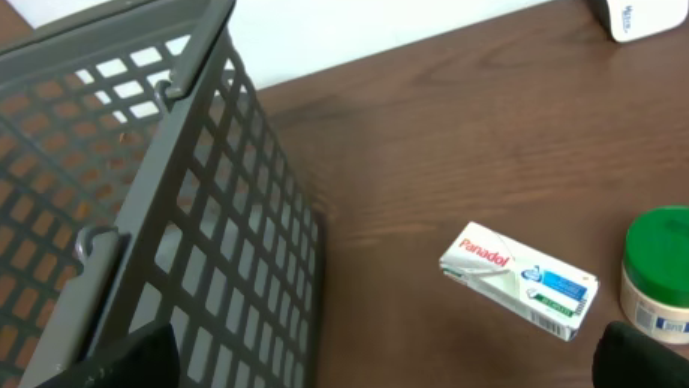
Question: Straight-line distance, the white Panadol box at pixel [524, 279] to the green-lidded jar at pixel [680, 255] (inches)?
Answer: 4.6 in

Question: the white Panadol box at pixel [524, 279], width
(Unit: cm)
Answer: About 5.2 cm across.

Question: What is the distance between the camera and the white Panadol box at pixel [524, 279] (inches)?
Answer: Close to 15.3 in.

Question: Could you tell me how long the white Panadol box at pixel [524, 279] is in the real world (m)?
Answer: Probably 0.121 m.

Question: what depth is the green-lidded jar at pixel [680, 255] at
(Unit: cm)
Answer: Close to 30.8 cm.

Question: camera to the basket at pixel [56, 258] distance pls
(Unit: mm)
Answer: Roughly 453 mm from the viewpoint.

